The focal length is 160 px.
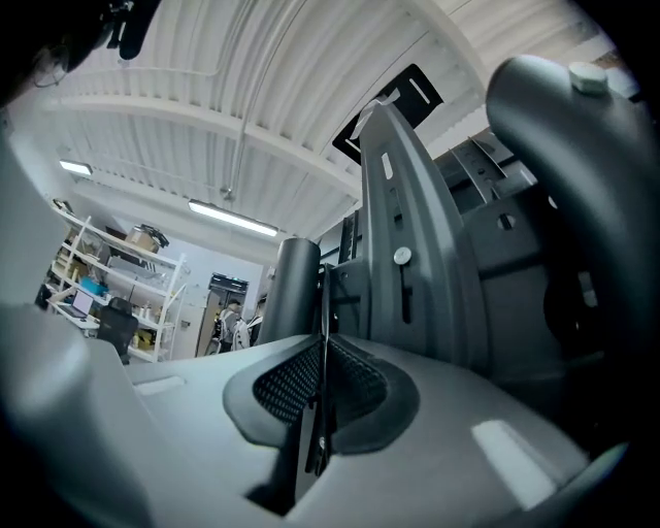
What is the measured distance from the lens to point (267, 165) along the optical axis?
137.6cm

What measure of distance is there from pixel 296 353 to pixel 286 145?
1470mm

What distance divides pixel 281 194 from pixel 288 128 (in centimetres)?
77.2

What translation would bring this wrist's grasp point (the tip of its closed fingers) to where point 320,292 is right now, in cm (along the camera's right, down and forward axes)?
(-0.1, -2.2, 4.2)

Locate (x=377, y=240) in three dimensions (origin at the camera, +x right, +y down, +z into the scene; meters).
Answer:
(0.039, -0.016, 0.118)

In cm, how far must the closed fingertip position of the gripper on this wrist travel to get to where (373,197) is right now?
12.3

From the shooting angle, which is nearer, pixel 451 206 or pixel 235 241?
pixel 451 206

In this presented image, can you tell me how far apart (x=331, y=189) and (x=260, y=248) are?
1640 millimetres

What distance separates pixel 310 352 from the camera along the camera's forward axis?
0.087 meters

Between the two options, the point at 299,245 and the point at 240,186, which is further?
the point at 240,186

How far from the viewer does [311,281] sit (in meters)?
0.146

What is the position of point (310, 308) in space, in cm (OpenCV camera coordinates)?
(-1.6, 4.4, 13.9)

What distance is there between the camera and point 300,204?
6.075 feet

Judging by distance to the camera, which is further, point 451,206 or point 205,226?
point 205,226

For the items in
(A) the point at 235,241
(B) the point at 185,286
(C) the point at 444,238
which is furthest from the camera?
(A) the point at 235,241

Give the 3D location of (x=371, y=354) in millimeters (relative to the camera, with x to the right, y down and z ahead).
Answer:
(23, 50, 74)

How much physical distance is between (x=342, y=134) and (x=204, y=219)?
2789 mm

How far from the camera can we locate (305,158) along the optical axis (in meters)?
1.172

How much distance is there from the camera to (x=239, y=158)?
112.9 centimetres

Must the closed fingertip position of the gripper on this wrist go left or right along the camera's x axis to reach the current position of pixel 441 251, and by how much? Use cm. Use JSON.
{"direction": "right", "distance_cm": 7.6}

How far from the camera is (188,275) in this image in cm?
182.4

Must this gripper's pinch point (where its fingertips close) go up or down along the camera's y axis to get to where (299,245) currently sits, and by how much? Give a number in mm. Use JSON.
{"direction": "up", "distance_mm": 68}

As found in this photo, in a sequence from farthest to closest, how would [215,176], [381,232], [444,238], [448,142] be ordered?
[215,176]
[448,142]
[381,232]
[444,238]

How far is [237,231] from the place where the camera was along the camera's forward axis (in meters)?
2.410

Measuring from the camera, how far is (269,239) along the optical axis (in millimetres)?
2602

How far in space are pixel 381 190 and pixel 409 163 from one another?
0.035 meters

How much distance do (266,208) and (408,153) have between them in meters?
2.126
